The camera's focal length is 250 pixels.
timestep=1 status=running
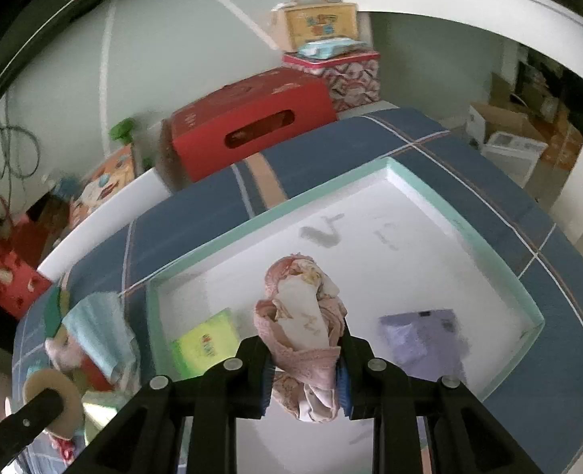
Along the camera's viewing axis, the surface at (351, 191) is 26 centimeters out.
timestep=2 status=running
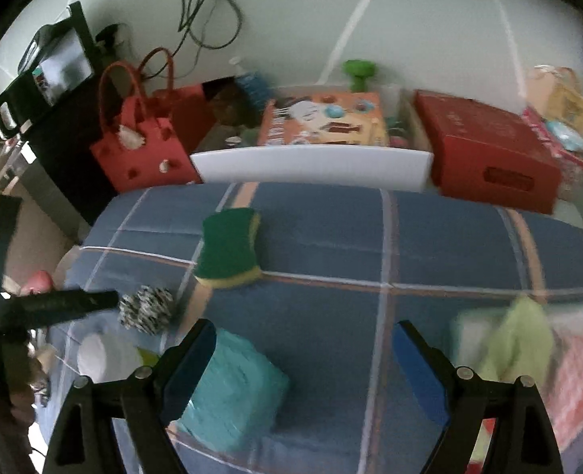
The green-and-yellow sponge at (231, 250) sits 27 centimeters from the camera.
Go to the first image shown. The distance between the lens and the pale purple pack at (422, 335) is 14 centimeters.
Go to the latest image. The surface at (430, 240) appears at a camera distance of 27 centimeters.
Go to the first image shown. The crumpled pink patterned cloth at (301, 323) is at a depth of 9 centimeters.
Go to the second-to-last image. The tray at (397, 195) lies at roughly 25 centimeters from the camera.
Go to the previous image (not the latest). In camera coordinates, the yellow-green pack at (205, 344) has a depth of 17 centimeters.
